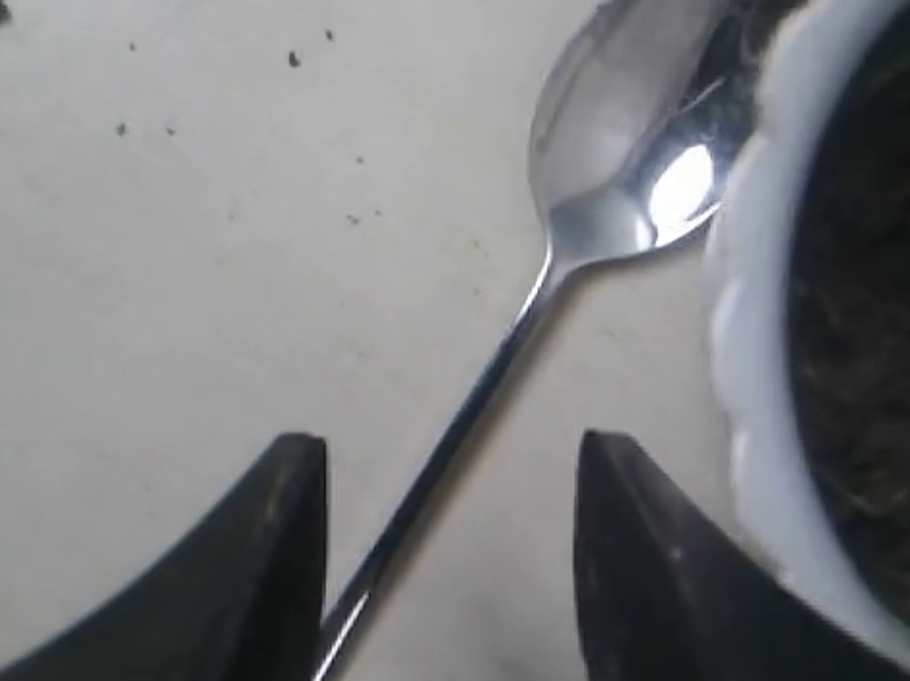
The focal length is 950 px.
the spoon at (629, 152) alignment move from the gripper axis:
1.2 inches right, then 1.1 inches up
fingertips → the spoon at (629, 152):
3.0 inches
